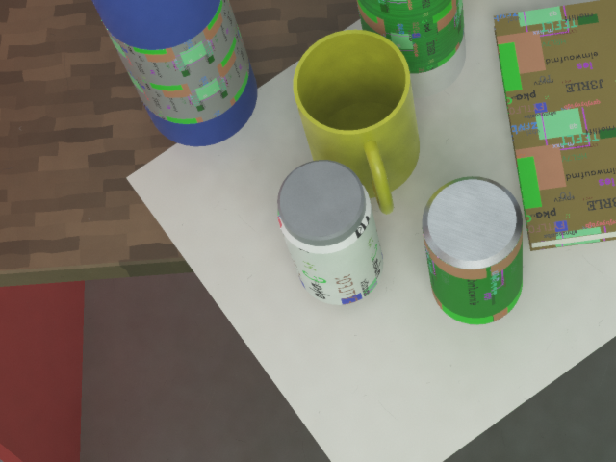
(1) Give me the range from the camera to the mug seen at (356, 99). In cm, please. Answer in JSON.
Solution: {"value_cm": 118.7}
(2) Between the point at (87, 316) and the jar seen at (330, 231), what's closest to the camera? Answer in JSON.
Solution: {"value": "jar seen at (330, 231)"}
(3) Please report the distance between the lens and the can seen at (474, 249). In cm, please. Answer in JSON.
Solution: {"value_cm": 100.9}
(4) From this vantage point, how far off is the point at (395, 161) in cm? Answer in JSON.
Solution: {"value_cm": 112.4}
